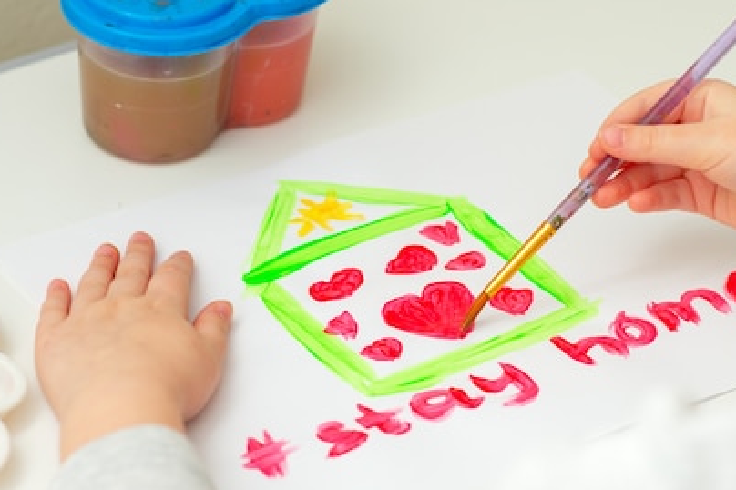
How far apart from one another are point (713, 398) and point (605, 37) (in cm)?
37

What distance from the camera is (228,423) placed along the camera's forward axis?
78cm

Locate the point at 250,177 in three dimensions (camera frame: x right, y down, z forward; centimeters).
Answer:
(-7, -4, 95)

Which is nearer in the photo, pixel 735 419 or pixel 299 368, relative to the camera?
pixel 735 419

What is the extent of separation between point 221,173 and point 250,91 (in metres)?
0.06

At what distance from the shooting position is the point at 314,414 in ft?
2.56

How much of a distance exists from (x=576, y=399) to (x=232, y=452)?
0.58 ft

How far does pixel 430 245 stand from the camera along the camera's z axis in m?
0.90

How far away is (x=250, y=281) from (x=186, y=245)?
0.05m

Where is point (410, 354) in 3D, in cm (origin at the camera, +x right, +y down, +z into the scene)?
(2, 6, 82)

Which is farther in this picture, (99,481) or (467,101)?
(467,101)

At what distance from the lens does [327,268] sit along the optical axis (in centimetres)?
88

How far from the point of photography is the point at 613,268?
2.93ft

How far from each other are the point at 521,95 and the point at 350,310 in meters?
0.25

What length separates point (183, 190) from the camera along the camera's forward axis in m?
0.94

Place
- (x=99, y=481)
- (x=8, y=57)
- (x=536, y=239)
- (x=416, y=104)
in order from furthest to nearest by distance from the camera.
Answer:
(x=8, y=57) → (x=416, y=104) → (x=536, y=239) → (x=99, y=481)

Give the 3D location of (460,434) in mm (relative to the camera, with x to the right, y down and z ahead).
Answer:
(45, 93, 772)

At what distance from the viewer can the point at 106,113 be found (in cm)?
95

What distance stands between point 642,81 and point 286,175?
0.85 ft

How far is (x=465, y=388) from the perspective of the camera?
799 mm

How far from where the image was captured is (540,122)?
1007 mm

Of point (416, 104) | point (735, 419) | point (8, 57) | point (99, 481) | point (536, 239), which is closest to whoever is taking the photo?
point (735, 419)
